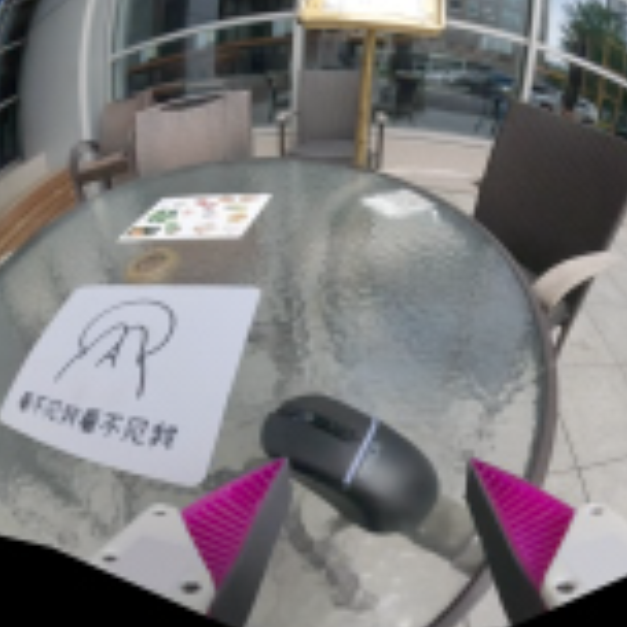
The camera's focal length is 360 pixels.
the spot at pixel (101, 414) range from camera ... 25.0 cm
measured depth of the spot at pixel (158, 88) ... 268.1 cm
the spot at pixel (624, 435) distance from viewpoint ... 91.6 cm
point-to-point distance the spot at pixel (299, 266)–the spot at pixel (158, 88) ... 344.6 cm
the spot at pixel (204, 249)/the spot at pixel (270, 200) closer to camera ... the spot at pixel (204, 249)
depth of the spot at pixel (142, 459) ... 22.1 cm
depth reading for the spot at pixel (299, 266) ... 40.1 cm
